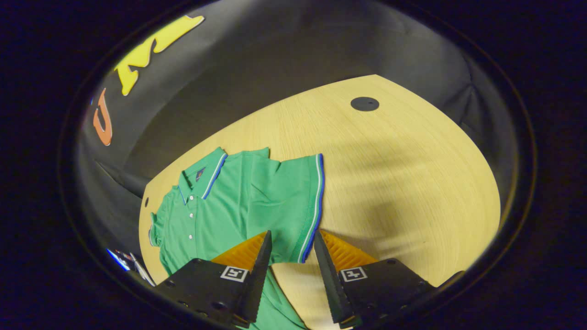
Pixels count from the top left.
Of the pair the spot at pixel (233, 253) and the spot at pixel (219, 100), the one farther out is the spot at pixel (219, 100).
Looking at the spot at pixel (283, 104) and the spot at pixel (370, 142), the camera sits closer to the spot at pixel (370, 142).
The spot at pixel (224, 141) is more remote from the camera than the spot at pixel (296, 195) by 0.14 meters.
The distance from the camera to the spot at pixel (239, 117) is 0.33 meters.
